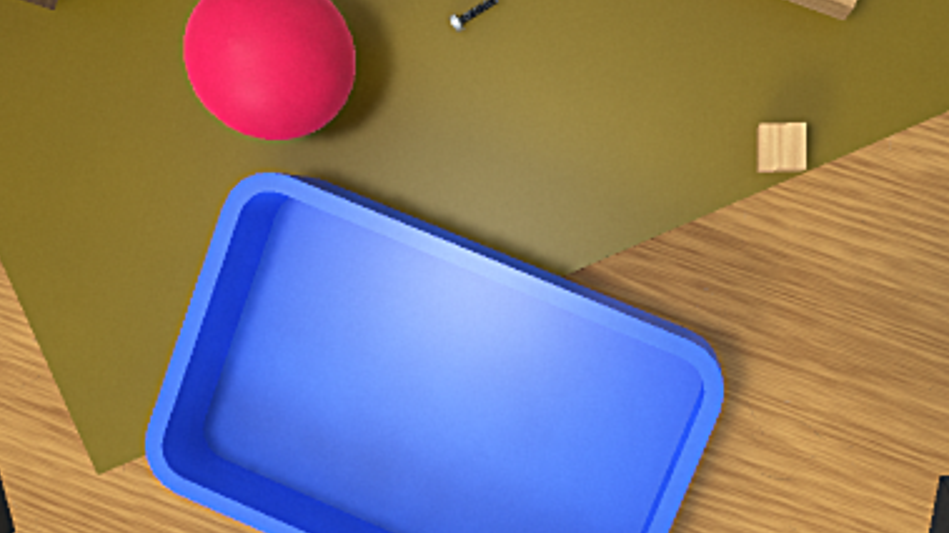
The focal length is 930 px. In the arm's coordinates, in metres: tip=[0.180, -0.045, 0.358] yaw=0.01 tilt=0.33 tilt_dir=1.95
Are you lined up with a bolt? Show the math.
Bolt: pixel (471, 13)
Spot straight below the gripper: (643, 286)
Error right in the image ≈ -0.075 m
Error up in the image ≈ 0.117 m
Image right, in the arm's axes = (cos(yaw), sin(yaw)) = (cos(0.01), sin(0.01)) = (1.000, 0.010)
Image up, in the arm's axes = (-sin(yaw), cos(yaw)) = (-0.010, 1.000)
Move = error right × image right + error up × image up = -0.075 × (1.000, 0.010) + 0.117 × (-0.010, 1.000) = (-0.076, 0.116) m
New position = tip + move = (0.180, -0.045) + (-0.076, 0.116) = (0.104, 0.071) m
Length of the move = √((-0.076)² + 0.116²) = 0.139 m
Lined up (within 0.02 m)? 0.139 ≥ 0.02, so no
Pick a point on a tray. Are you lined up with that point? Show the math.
Tray: pixel (434, 414)
Spot straight below the gripper: (643, 286)
Error right in the image ≈ -0.094 m
Error up in the image ≈ -0.058 m
Image right, in the arm's axes = (cos(yaw), sin(yaw)) = (cos(0.01), sin(0.01)) = (1.000, 0.010)
Image up, in the arm's axes = (-sin(yaw), cos(yaw)) = (-0.010, 1.000)
Move = error right × image right + error up × image up = -0.094 × (1.000, 0.010) + (-0.058) × (-0.010, 1.000) = (-0.093, -0.059) m
New position = tip + move = (0.180, -0.045) + (-0.093, -0.059) = (0.087, -0.104) m
Length of the move = √((-0.093)² + (-0.059)²) = 0.110 m
Lined up (within 0.02 m)? 0.110 ≥ 0.02, so no
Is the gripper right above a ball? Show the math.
Ball: pixel (269, 56)
Spot straight below the gripper: (643, 286)
Error right in the image ≈ -0.139 m
Error up in the image ≈ 0.089 m
Image right, in the arm's axes = (cos(yaw), sin(yaw)) = (cos(0.01), sin(0.01)) = (1.000, 0.010)
Image up, in the arm's axes = (-sin(yaw), cos(yaw)) = (-0.010, 1.000)
Move = error right × image right + error up × image up = -0.139 × (1.000, 0.010) + 0.089 × (-0.010, 1.000) = (-0.140, 0.088) m
New position = tip + move = (0.180, -0.045) + (-0.140, 0.088) = (0.040, 0.043) m
Length of the move = √((-0.140)² + 0.088²) = 0.165 m
Lined up (within 0.02 m)? 0.165 ≥ 0.02, so no
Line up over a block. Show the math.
Block: pixel (782, 148)
Spot straight below the gripper: (643, 286)
Error right in the image ≈ 0.056 m
Error up in the image ≈ 0.058 m
Image right, in the arm's axes = (cos(yaw), sin(yaw)) = (cos(0.01), sin(0.01)) = (1.000, 0.010)
Image up, in the arm's axes = (-sin(yaw), cos(yaw)) = (-0.010, 1.000)
Move = error right × image right + error up × image up = 0.056 × (1.000, 0.010) + 0.058 × (-0.010, 1.000) = (0.055, 0.059) m
New position = tip + move = (0.180, -0.045) + (0.055, 0.059) = (0.235, 0.014) m
Length of the move = √(0.055² + 0.059²) = 0.081 m
Already lined up (within 0.02 m)? 0.081 ≥ 0.02, so no
